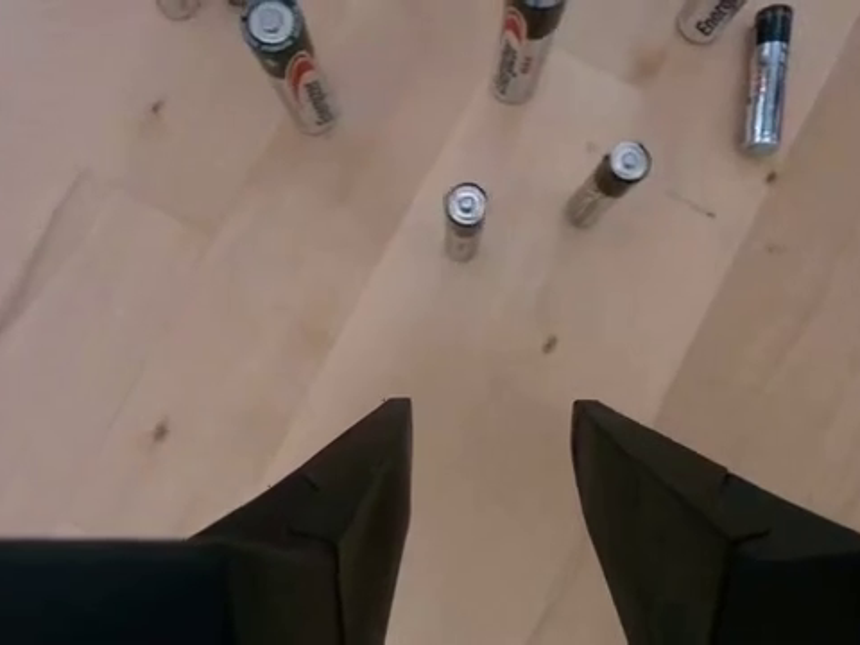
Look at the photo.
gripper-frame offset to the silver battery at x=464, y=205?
0.3 in left / 1.5 in up / 1.3 in forward.

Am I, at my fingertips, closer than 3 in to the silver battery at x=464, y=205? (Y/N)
Y.

